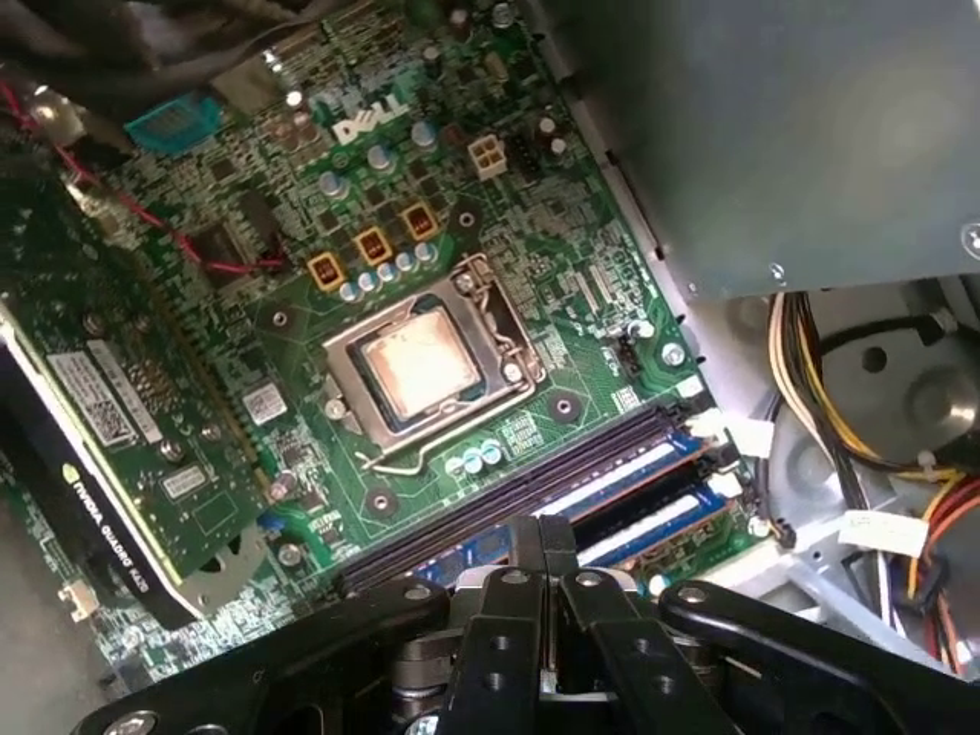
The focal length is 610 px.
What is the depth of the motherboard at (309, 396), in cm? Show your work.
True span ≈ 24.3 cm
Edges: (34, 534), (631, 235)
Apparent span = √((631 - 34)² + (534 - 235)²) = 668 px
Depth = focal length × true span / apparent span = 610 × 24.3 / 668 = 22.2 cm
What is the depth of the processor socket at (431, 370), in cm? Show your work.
True span ≈ 7.2 cm
Edges: (344, 422), (520, 319)
Apparent span = √((520 - 344)² + (422 - 319)²) = 204 px
Depth = focal length × true span / apparent span = 610 × 7.2 / 204 = 21.5 cm
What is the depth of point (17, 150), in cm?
17.7
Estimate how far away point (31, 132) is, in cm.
18.3
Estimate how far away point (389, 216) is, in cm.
21.2
